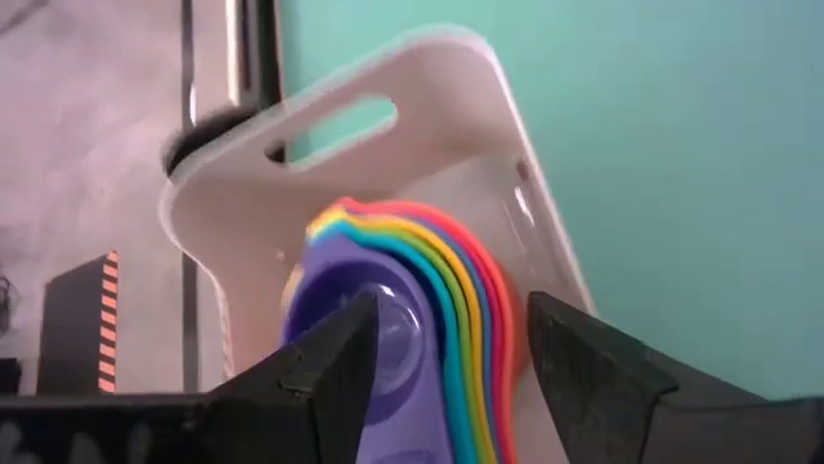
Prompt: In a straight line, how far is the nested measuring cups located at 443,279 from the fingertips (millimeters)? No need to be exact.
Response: 11 mm

